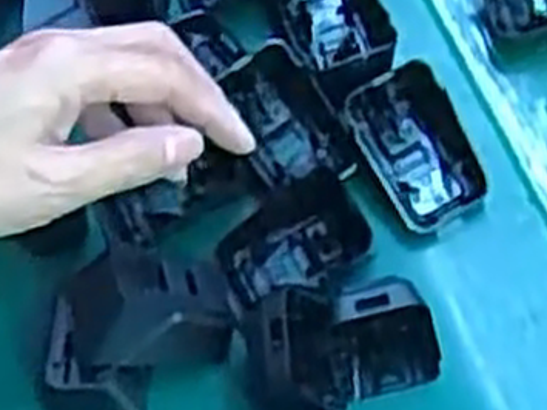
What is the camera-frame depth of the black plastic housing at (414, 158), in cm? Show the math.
Edges: (377, 77), (457, 217)
Physical span across the line of sight ≈ 7.3 cm
Apparent span = √((457 − 377)² + (217 − 77)²) = 161 px
Focal length ≈ 1240 px
Depth = focal length × physical span ÷ apparent span = 1240 × 7.3 ÷ 161 = 56.2 cm
